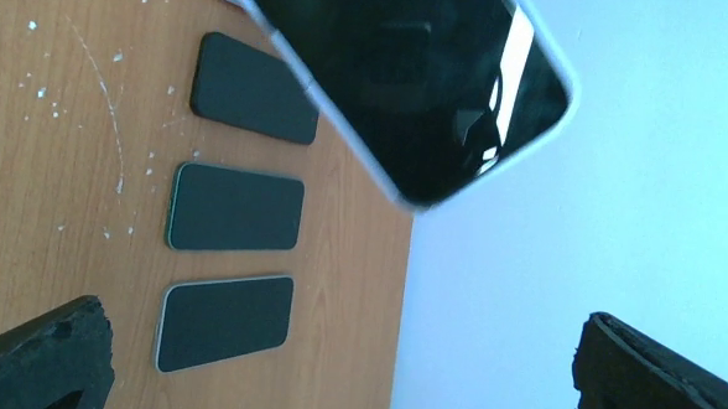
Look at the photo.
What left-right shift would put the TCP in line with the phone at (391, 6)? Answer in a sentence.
With respect to the gripper tips, the lateral displacement of the phone at (391, 6) is 0.015 metres to the right.
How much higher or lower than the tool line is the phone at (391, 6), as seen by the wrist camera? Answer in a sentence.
According to the wrist camera, the phone at (391, 6) sits relative to the claw's center line at 0.042 metres up.
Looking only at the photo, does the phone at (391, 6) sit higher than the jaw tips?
Yes.
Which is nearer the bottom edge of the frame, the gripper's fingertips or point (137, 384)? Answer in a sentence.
Point (137, 384) is nearer the bottom of the frame than the gripper's fingertips.
